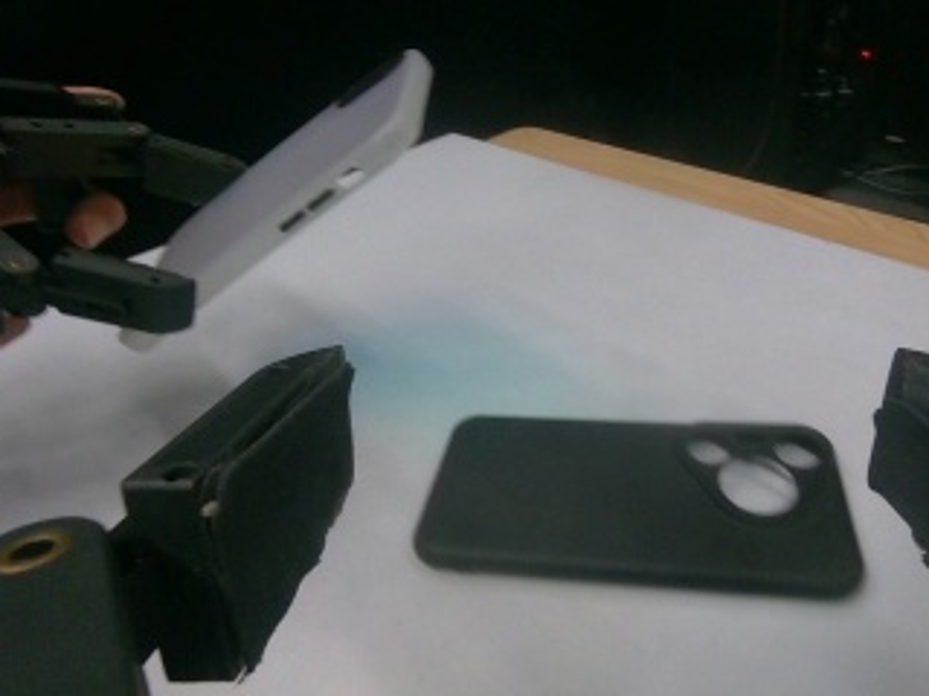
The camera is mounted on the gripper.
### Compute the real length of the black case at (640, 503). Give it in centimeters. Round it. Don't use digits.
Sixteen centimetres.

### ok so the lifted case at (297, 175) and the black case at (640, 503), which one is further away from the camera in this shot
The black case.

